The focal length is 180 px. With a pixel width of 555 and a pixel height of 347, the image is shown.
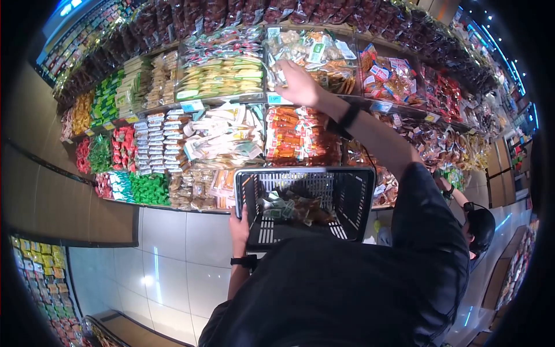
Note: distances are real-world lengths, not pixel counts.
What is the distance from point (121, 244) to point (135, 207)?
1.597 ft

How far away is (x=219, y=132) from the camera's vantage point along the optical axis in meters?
0.624

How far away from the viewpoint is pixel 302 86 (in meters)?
0.336

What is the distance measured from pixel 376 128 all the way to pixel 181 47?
2.132 ft

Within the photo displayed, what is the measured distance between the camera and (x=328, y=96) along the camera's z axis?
1.065ft

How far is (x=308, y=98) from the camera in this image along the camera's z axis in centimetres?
33.2

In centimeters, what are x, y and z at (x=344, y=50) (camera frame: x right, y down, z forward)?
(22.4, -38.2, 42.1)

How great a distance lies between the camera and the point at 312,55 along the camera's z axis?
1.414ft

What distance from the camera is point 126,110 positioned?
470mm

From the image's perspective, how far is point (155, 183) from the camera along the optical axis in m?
0.826

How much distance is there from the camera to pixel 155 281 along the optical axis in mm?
3454

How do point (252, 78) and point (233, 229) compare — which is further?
point (233, 229)

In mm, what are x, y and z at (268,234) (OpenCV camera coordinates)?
(-16, 257, 718)

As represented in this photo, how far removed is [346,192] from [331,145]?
0.856ft

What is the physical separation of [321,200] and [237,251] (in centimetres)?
48.3

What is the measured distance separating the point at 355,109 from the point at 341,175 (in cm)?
30.9

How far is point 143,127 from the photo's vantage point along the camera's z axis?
610mm

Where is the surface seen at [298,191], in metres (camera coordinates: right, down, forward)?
(0.124, 0.085, 0.829)

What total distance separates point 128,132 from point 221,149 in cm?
57.6
